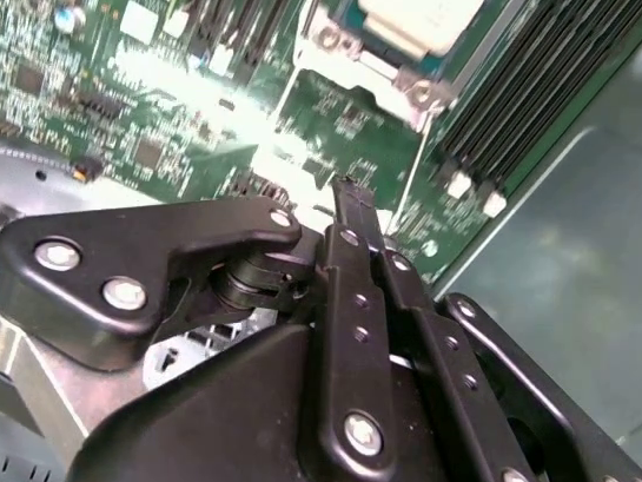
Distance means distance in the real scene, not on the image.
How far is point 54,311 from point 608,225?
18.0 centimetres

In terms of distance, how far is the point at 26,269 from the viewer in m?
0.07

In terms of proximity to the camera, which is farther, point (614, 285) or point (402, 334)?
point (614, 285)

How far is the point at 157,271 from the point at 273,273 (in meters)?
0.04

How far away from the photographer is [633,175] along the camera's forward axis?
0.17m

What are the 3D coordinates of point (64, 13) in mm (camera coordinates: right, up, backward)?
(-103, 91, -181)

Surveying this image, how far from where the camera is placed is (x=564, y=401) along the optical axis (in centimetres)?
10.5

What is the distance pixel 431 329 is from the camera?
100 mm

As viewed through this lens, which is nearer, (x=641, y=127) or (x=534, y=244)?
(x=641, y=127)

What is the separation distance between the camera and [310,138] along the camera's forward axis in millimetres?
215

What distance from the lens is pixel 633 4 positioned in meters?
0.18

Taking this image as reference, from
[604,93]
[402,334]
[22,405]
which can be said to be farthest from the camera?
[604,93]

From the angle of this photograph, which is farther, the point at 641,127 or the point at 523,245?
the point at 523,245

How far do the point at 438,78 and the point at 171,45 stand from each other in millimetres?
114

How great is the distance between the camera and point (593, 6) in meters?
0.18

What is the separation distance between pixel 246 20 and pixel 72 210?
0.14 metres

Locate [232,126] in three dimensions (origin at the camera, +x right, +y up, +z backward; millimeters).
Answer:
(-40, 52, -212)

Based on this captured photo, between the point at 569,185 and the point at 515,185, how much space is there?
0.095 feet

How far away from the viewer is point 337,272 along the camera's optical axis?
0.336 ft

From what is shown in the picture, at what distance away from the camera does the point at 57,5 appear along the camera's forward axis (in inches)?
7.24

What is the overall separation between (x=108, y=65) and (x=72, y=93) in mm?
23

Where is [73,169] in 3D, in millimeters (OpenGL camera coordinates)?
(-108, 32, -200)

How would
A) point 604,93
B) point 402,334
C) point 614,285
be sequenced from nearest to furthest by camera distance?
point 402,334 < point 614,285 < point 604,93
